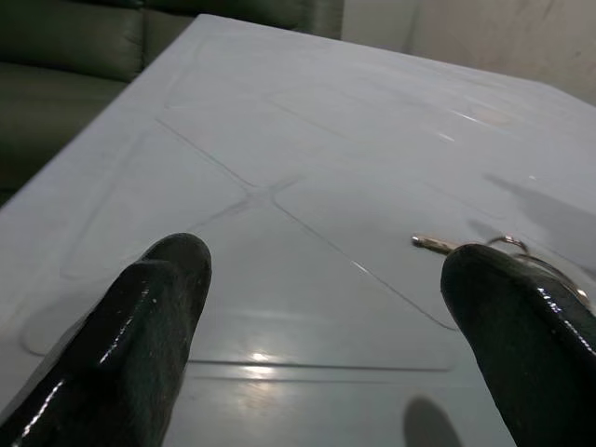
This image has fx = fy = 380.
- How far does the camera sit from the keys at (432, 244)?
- 0.185 meters
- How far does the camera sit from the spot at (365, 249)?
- 0.176 meters
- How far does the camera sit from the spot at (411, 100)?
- 0.450 meters
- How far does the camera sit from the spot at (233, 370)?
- 0.110 meters
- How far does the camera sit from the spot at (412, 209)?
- 0.216 meters
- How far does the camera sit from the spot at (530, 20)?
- 0.983 meters
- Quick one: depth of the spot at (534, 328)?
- 0.067 meters
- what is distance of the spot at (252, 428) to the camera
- 0.097 meters
